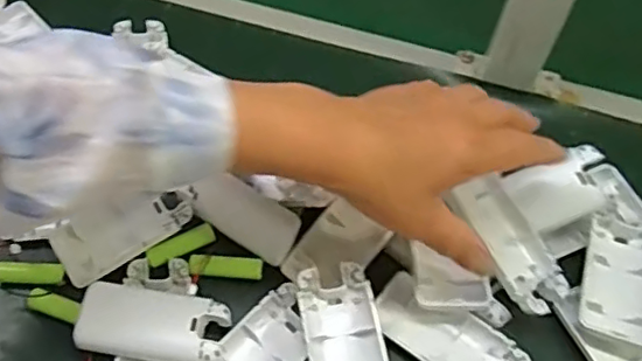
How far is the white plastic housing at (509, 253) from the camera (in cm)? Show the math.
Opposite edges: (463, 184), (546, 313)
Physical size ≈ 9.9 cm
Apparent size = √((546 - 463)² + (313 - 184)²) = 153 px
Focal length ≈ 660 px
Depth = focal length × physical size / apparent size = 660 × 9.9 / 153 = 42.7 cm
